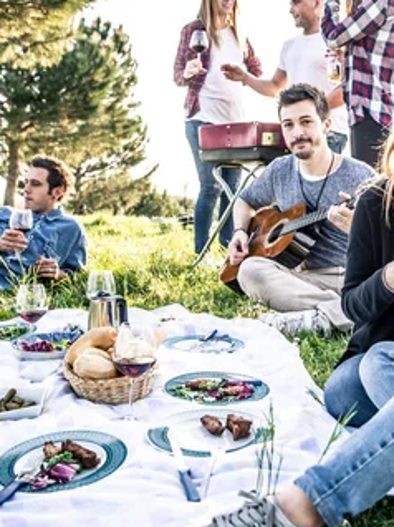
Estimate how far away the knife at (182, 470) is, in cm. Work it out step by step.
Edges: (170, 429), (195, 502)
True span across the view ≈ 27.4 cm
Span in pixels = sqrt((195 - 170)^2 + (502 - 429)^2) = 77 px
Focal length ≈ 590 px
Distance = focal length * true span / span in pixels = 590 * 27.4 / 77 = 209.9 cm
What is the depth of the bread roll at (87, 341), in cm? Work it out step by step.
Edges: (65, 356), (116, 332)
True span across the view ≈ 28.1 cm
Span in pixels = sqrt((116 - 65)^2 + (356 - 332)^2) = 56 px
Distance = focal length * true span / span in pixels = 590 * 28.1 / 56 = 296.1 cm
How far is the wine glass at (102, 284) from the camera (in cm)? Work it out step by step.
Edges: (86, 284), (116, 284)
True span across the view ≈ 16.4 cm
Span in pixels = 116 - 86 = 30 px
Distance = focal length * true span / span in pixels = 590 * 16.4 / 30 = 322.5 cm
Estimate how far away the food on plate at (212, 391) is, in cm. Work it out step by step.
Edges: (169, 390), (255, 389)
True span across the view ≈ 40.4 cm
Span in pixels = sqrt((255 - 169)^2 + (390 - 389)^2) = 86 px
Distance = focal length * true span / span in pixels = 590 * 40.4 / 86 = 277.2 cm
